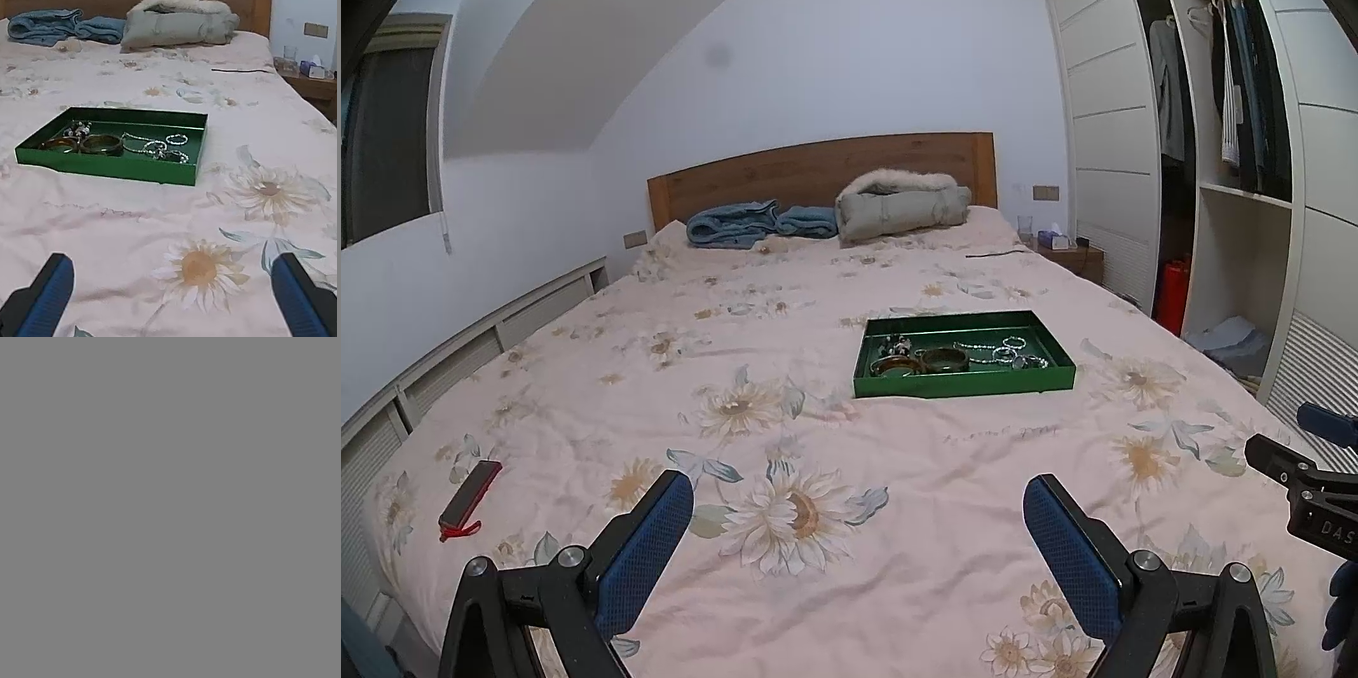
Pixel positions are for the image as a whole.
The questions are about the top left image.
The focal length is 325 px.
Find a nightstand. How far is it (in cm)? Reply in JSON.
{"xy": [323, 83], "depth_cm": 156.5}
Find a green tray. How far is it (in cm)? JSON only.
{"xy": [104, 168], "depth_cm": 47.1}
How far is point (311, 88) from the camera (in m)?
1.582
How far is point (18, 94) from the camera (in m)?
0.873
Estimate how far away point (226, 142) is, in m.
0.573
